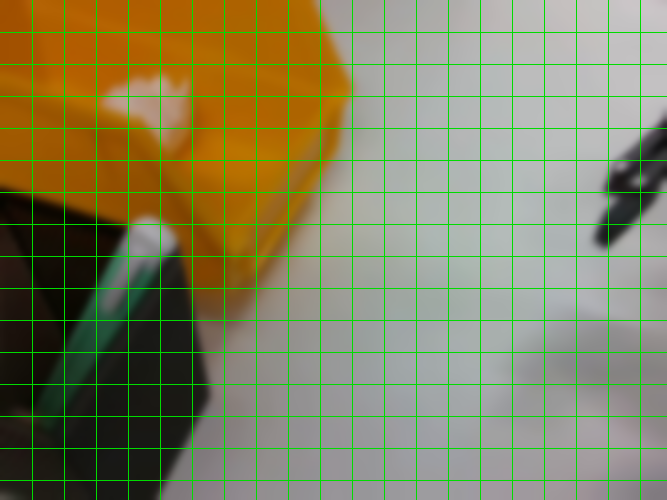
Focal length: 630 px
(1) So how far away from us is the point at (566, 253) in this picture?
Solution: Roughly 37.4 cm
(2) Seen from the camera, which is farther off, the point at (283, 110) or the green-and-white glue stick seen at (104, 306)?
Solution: The point at (283, 110)
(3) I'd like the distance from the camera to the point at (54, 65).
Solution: Roughly 40.3 cm
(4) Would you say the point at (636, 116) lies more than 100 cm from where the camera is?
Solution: No
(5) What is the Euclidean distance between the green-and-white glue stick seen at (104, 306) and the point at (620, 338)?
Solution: Roughly 25.9 cm
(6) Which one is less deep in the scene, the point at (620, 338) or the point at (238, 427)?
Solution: The point at (238, 427)
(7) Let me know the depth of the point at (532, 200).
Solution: Roughly 40.2 cm
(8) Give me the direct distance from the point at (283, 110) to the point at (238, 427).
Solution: Roughly 18.0 cm
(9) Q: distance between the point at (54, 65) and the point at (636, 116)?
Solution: Roughly 40.4 cm
